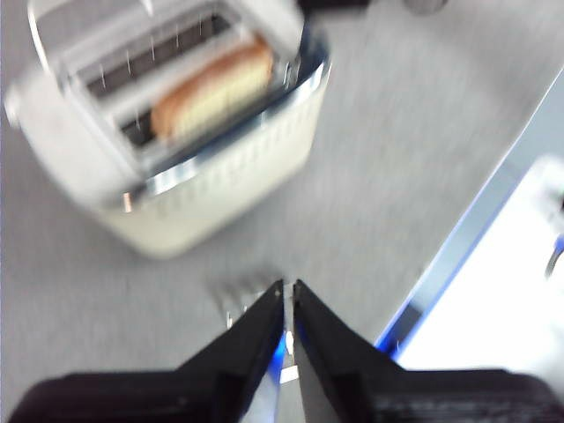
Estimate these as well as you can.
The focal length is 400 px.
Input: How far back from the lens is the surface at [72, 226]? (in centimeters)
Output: 46.7 cm or so.
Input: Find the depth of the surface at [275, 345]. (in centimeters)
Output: Looks like 10.5 cm.
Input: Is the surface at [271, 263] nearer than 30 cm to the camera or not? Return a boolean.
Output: False
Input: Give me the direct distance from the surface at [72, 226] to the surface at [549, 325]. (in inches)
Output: Close to 22.2 in.
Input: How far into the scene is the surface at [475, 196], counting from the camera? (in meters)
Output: It's 0.515 m away.
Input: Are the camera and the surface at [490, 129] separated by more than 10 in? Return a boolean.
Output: True
